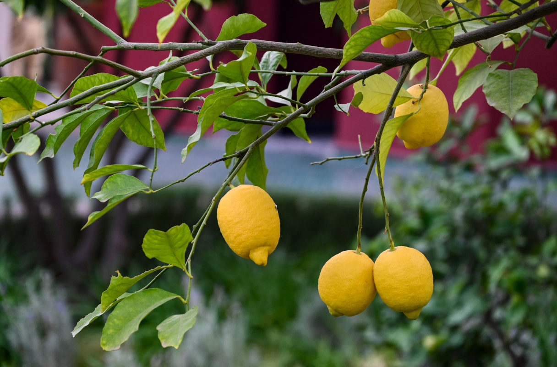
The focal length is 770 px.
Operator: Could you tell me whether the ripe lemon at x=249, y=222 would fit into a gap 8.6 cm wide? Write 1 for yes and 0 for no.
Robot: 1
Operator: What's the biggest dimension of the lemon stem at x=378, y=139 (cm)? Number only.
Robot: 19.8
Operator: Ignore everything else; how wide is the lemon stem at x=378, y=139 (cm)? Number only.
Robot: 0.4
Operator: Length of the straight line joining the lemon stem at x=378, y=139 and the ripe lemon at x=249, y=222 (cm)? Number only.
Robot: 16.1
